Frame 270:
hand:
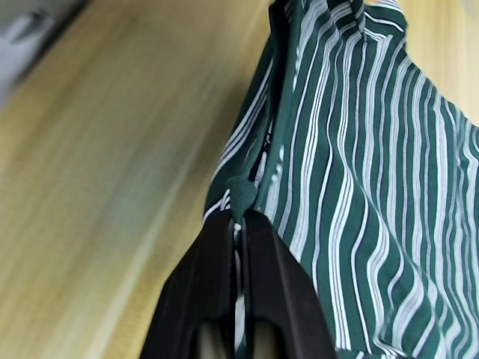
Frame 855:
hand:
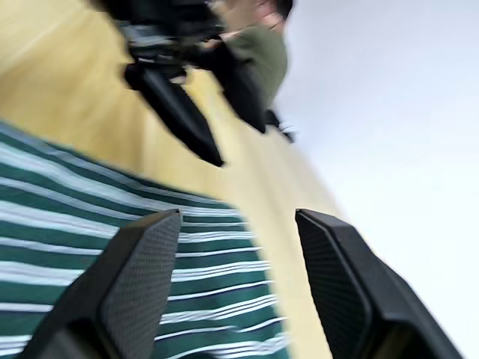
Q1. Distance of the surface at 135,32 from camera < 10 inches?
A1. Yes.

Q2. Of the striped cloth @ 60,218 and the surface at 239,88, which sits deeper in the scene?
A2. The surface at 239,88.

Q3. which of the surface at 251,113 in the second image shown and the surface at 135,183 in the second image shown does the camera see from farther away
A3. The surface at 135,183 in the second image shown.

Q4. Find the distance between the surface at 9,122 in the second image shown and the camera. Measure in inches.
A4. 6.8 inches.

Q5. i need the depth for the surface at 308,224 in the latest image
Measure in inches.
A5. 3.4 inches.

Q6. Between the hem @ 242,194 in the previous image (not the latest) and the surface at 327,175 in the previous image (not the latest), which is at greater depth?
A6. The surface at 327,175 in the previous image (not the latest).

